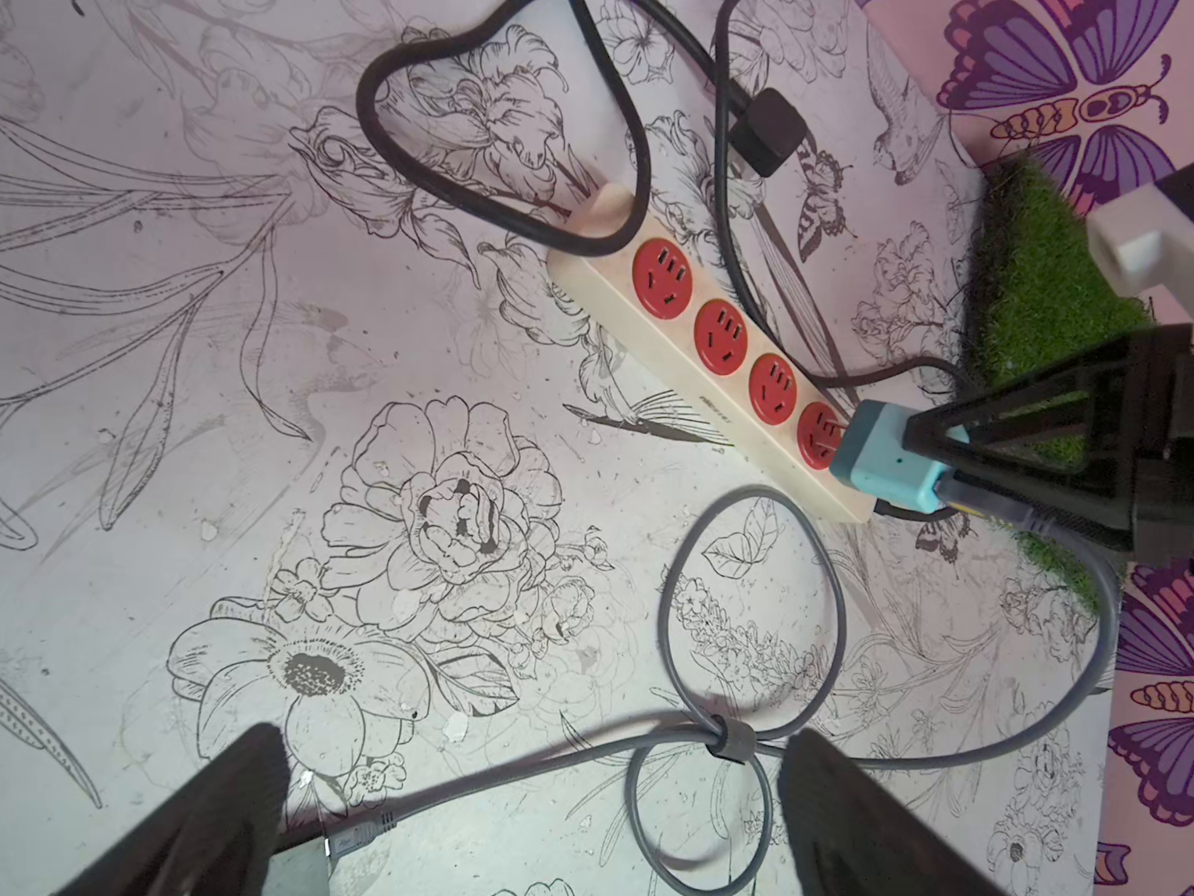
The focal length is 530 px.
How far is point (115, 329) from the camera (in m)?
0.184
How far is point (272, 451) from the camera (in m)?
0.205
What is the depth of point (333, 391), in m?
0.216
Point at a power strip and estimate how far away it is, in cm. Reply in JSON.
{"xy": [643, 290], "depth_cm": 25.2}
